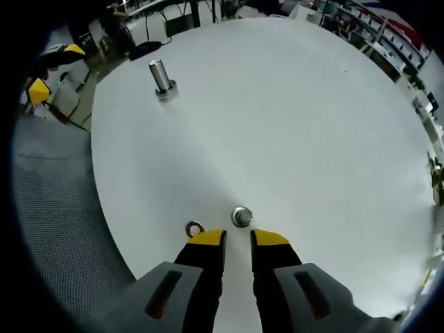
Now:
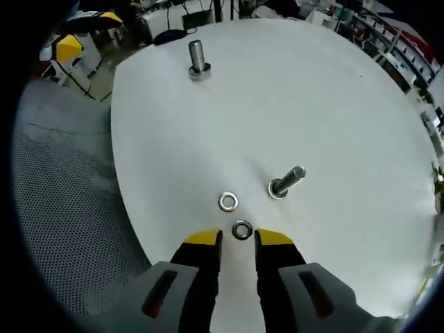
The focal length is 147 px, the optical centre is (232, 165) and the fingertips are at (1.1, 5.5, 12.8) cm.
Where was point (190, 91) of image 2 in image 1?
[158, 112]
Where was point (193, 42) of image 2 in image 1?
[153, 64]
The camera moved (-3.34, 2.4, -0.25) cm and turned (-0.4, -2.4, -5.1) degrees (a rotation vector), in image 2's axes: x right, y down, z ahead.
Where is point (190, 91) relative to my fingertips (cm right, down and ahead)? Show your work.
Same point in image 1: (158, 112)
Lens distortion: too large to triangulate
Depth ~ 19.5 cm
Right of the camera ~ -6.3 cm
Down from the camera ~ -11.0 cm
From the fingertips = (right, down, depth) - fingertips = (-6.3, -11.0, 19.5) - (1.1, 5.5, 12.8) = (-7.4, -16.5, 6.7) cm
Would the fingertips close on that exact spot? no
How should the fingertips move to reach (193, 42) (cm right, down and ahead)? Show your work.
Same point in image 1: (153, 64)
Lens distortion: too large to triangulate
Depth ~ 14.5 cm
Right of the camera ~ -5.4 cm
Down from the camera ~ -17.0 cm
From the fingertips = (right, down, depth) - fingertips = (-5.4, -17.0, 14.5) - (1.1, 5.5, 12.8) = (-6.5, -22.5, 1.7) cm
Would the fingertips close on that exact spot? no
